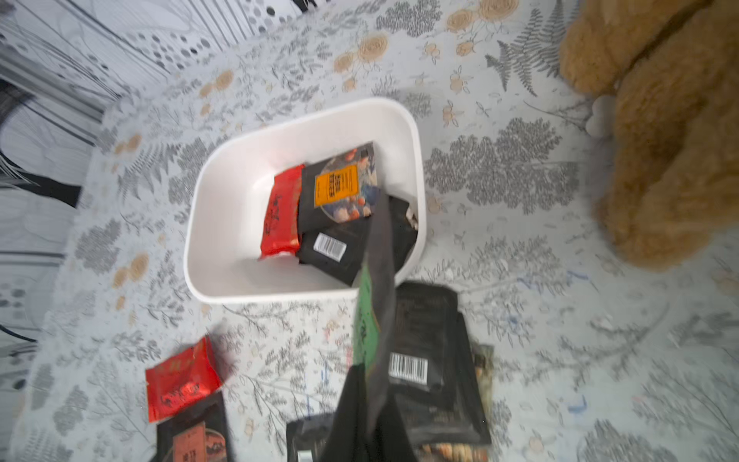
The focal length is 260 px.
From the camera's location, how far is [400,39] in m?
0.32

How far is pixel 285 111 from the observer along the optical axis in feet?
1.19

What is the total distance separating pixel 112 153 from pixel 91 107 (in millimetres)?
176

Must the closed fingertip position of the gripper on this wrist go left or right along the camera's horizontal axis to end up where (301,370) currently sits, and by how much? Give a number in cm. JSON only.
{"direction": "left", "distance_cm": 6.6}

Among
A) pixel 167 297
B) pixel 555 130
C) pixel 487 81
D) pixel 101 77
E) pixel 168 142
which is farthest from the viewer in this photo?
pixel 101 77

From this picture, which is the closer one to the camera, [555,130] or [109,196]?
[555,130]

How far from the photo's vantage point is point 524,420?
7.65 inches

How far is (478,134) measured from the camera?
26.1cm

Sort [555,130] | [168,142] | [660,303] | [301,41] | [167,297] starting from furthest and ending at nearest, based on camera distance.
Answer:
[168,142]
[301,41]
[167,297]
[555,130]
[660,303]

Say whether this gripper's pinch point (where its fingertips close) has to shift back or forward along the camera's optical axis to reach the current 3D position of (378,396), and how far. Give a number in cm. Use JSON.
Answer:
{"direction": "back", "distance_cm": 1.9}

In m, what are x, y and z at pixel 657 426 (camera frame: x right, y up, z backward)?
(0.193, -0.120, -0.170)

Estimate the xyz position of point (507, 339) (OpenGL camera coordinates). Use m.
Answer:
(0.115, -0.082, -0.210)

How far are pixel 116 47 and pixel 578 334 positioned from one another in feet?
2.51

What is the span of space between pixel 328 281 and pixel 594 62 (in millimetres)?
289

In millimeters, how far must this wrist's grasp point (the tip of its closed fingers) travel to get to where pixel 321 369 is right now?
184

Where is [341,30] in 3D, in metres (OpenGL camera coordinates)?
(-0.035, 0.263, -0.365)

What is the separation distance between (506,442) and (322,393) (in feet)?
0.52

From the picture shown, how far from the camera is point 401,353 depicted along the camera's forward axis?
0.22 meters

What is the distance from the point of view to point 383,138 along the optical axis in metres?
0.27

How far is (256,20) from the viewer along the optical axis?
0.42 m

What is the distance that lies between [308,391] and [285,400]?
2.7cm

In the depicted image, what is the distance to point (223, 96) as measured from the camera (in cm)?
42.1

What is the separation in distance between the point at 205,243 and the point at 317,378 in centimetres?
17.9

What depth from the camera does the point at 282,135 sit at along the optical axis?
274 millimetres

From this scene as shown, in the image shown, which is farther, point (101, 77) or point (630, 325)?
point (101, 77)

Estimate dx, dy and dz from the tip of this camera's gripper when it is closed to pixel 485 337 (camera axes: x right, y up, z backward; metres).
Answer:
(0.099, -0.032, -0.121)
